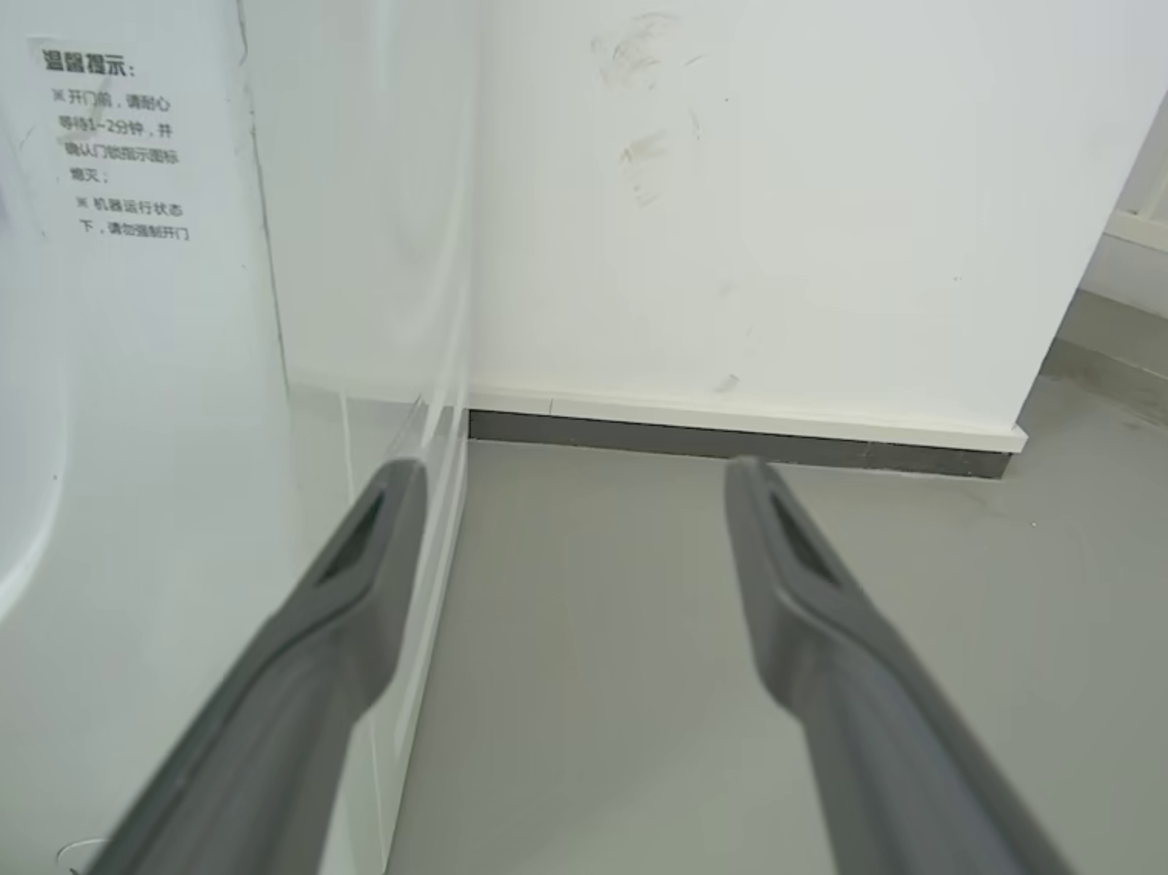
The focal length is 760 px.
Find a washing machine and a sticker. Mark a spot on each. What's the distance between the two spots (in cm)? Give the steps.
Washing machine: pixel (31, 142), depth ~ 19.4 cm
Sticker: pixel (113, 114), depth ~ 19.1 cm
Difference in the image plane ~ 2.4 cm
Depth difference = 19.4 - 19.1 = 0.3 cm
Total distance = sqrt(difference in the image plane**2 + depth difference**2) = sqrt(2.4**2 + 0.3**2) = 2.4 cm
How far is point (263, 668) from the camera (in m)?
0.076
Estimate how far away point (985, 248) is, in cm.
83.7
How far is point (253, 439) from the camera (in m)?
0.246
